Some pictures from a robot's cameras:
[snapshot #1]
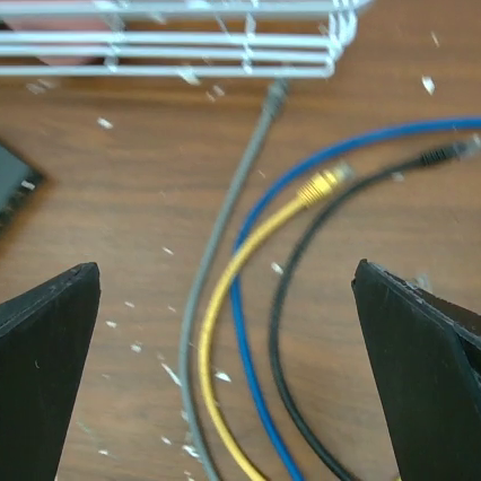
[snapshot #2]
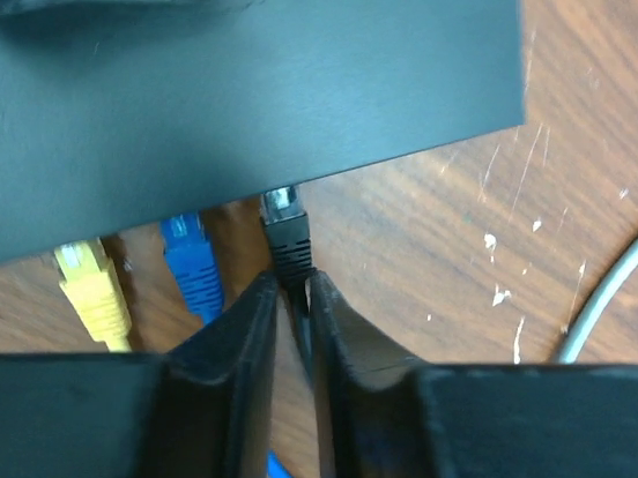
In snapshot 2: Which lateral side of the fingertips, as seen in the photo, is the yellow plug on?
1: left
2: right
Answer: 1: left
